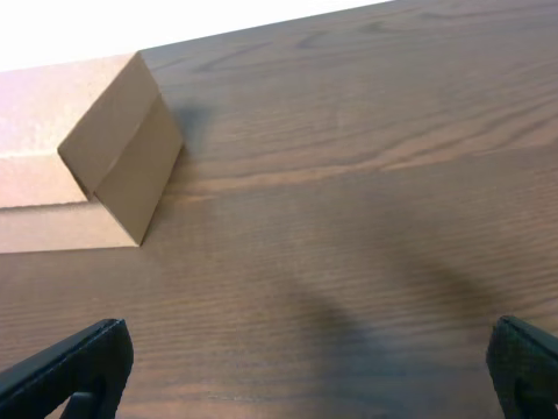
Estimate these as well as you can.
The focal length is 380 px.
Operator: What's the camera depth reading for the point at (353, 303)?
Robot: The depth is 23.5 centimeters.
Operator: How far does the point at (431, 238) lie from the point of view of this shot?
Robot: Around 25.3 centimeters.
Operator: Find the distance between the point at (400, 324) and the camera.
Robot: Roughly 21.9 centimeters from the viewpoint.
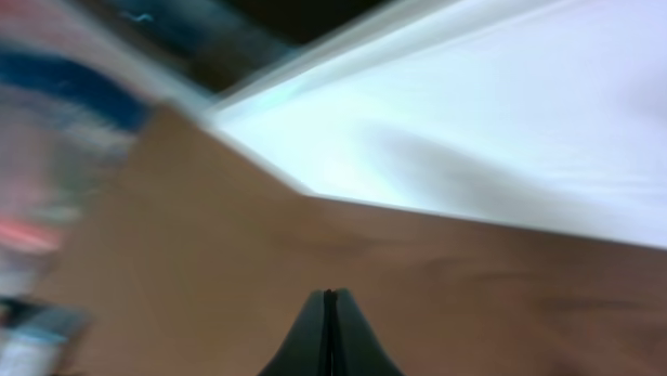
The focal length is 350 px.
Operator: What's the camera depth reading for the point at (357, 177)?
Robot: The depth is 66.0 centimeters.
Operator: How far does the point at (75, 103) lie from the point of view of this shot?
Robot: Around 74.3 centimeters.
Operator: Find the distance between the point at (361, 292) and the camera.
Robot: Roughly 68.1 centimeters from the viewpoint.
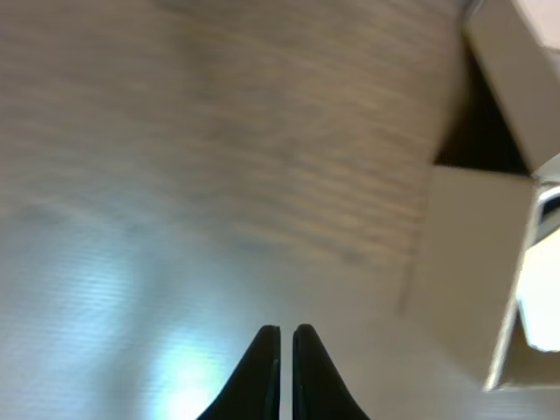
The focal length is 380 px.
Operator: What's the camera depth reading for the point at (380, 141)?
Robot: The depth is 29.0 centimeters.
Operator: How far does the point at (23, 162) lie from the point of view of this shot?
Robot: Around 22.7 centimeters.
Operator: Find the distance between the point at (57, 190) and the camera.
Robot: Roughly 23.5 centimeters from the viewpoint.
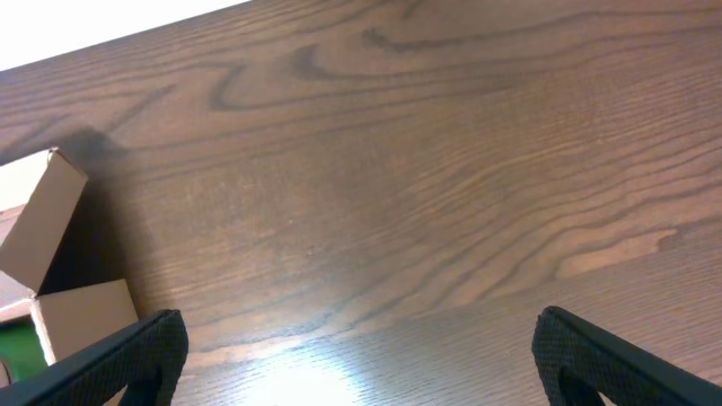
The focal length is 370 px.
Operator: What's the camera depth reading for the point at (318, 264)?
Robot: The depth is 35.4 centimeters.
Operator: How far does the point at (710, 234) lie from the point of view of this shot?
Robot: Around 34.3 centimeters.
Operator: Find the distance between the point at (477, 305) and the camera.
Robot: Roughly 34.7 centimeters from the viewpoint.
